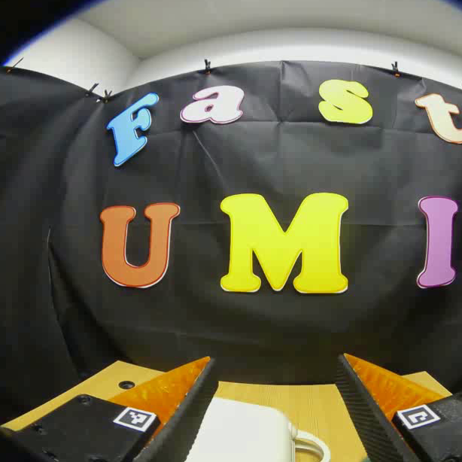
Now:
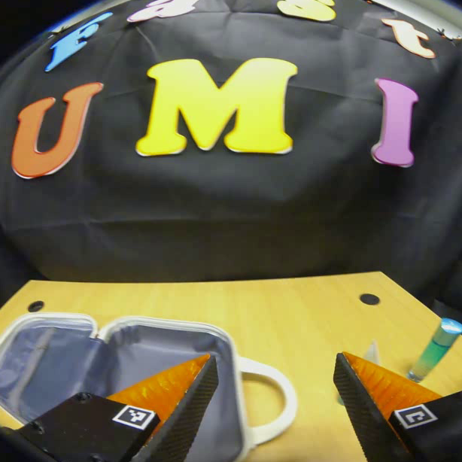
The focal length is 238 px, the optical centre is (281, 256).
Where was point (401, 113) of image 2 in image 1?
[443, 230]
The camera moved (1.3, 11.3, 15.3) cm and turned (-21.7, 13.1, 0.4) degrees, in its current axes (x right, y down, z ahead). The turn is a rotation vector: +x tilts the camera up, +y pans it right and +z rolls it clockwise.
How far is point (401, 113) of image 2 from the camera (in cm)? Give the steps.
In image 1: (443, 230)
Lens distortion: too large to triangulate
Estimated depth ≈ 46.2 cm
